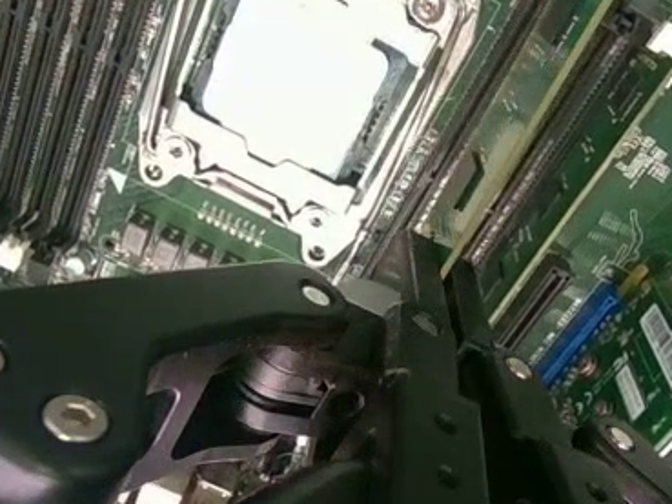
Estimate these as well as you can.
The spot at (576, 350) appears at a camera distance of 8.8 in.
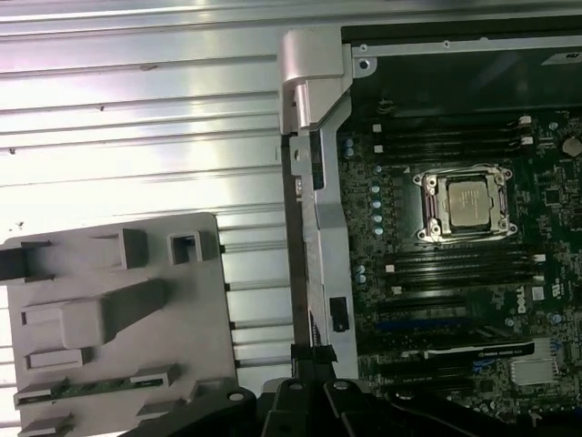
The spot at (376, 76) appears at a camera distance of 9.9 in.
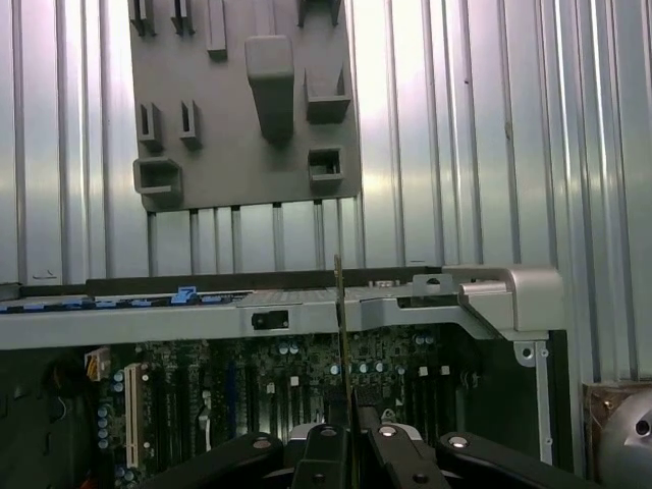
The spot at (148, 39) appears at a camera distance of 15.0 in.
